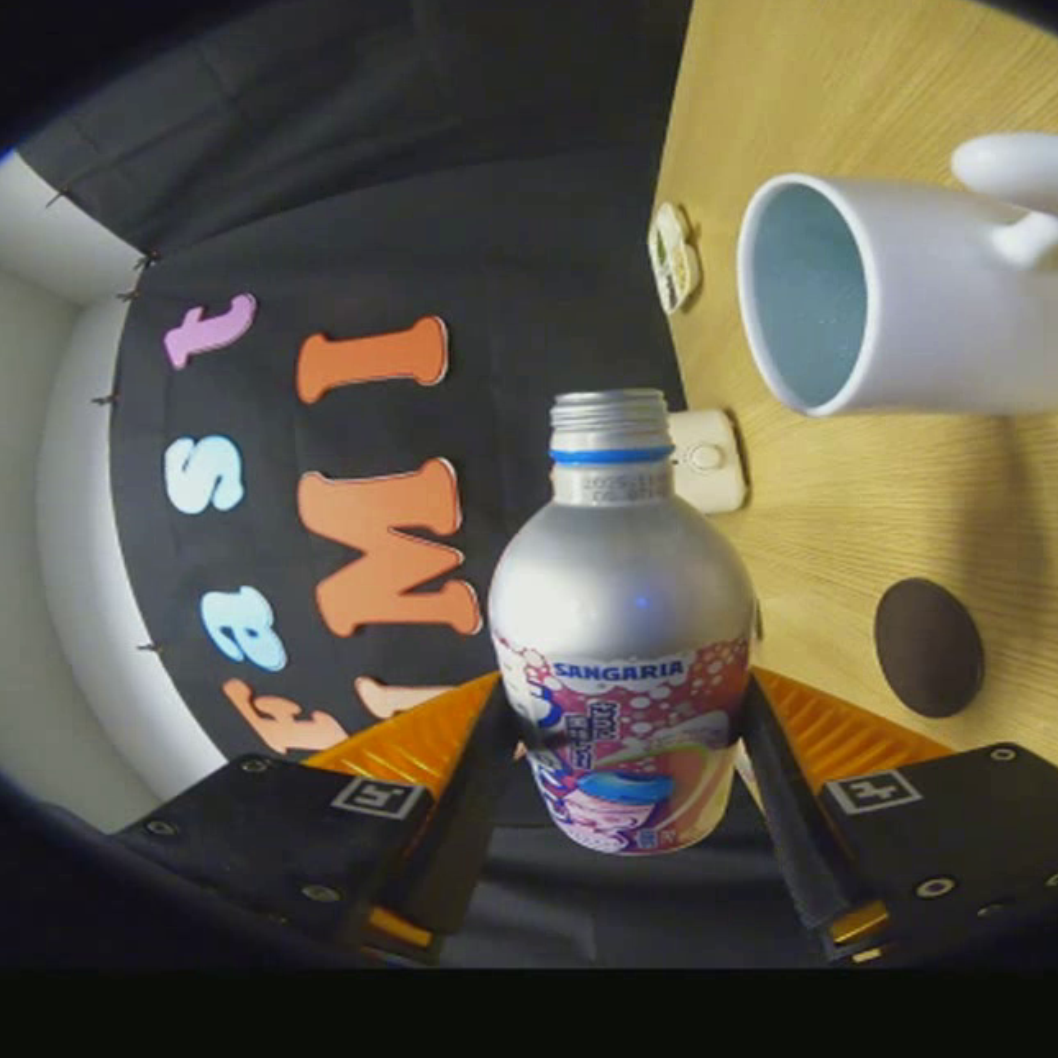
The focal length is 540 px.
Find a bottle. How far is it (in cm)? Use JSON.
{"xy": [622, 601], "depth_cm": 9.6}
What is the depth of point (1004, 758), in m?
0.06
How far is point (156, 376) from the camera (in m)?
0.76
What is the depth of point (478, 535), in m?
0.81
